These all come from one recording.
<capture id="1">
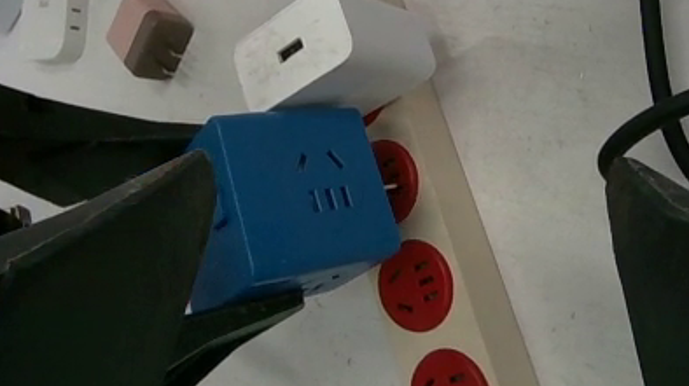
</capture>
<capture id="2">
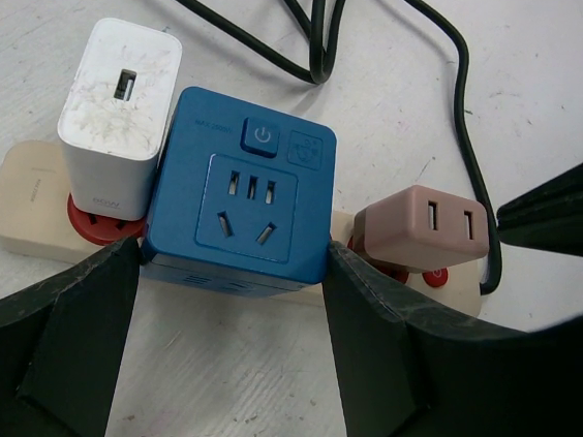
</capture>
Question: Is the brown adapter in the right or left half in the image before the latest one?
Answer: left

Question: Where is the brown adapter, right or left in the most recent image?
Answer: right

